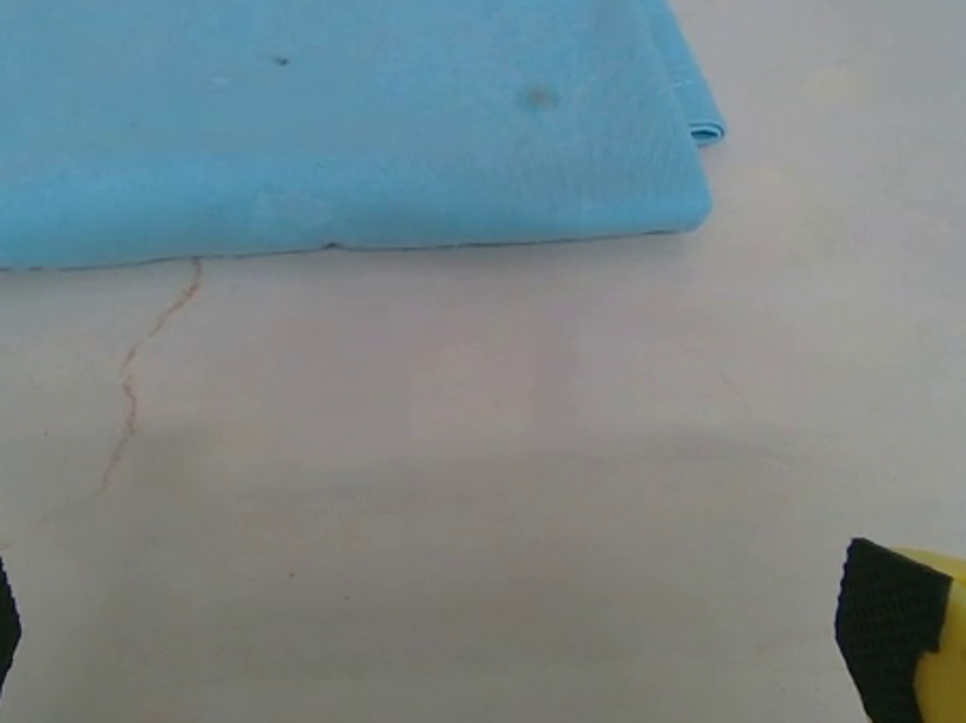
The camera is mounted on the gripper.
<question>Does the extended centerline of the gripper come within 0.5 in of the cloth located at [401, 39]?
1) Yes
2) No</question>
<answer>2</answer>
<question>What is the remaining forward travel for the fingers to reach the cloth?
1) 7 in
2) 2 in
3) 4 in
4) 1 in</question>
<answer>1</answer>
